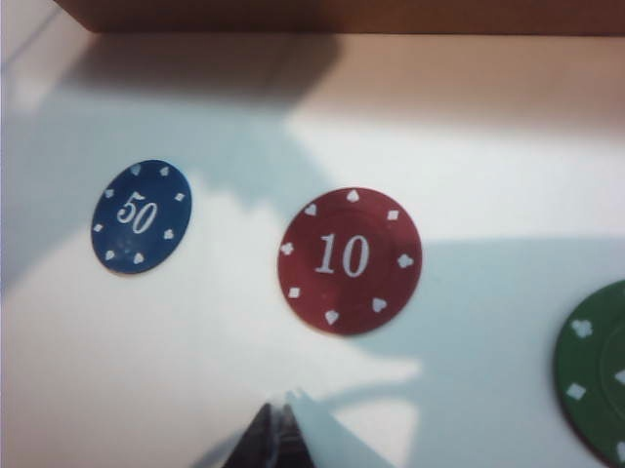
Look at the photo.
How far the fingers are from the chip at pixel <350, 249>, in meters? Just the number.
0.042
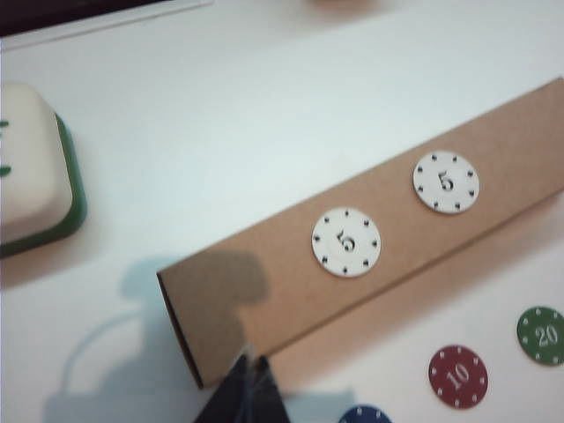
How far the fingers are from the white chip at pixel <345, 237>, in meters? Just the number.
0.137
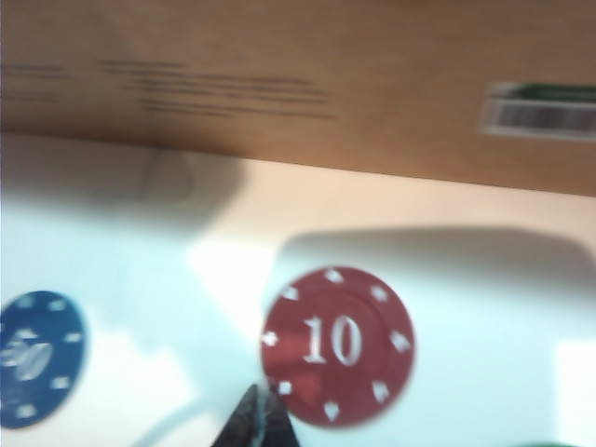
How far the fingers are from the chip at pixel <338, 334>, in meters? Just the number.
0.022
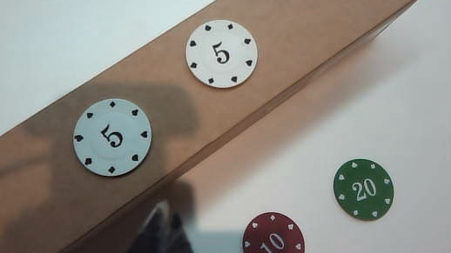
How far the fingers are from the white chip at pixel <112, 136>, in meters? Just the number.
0.109
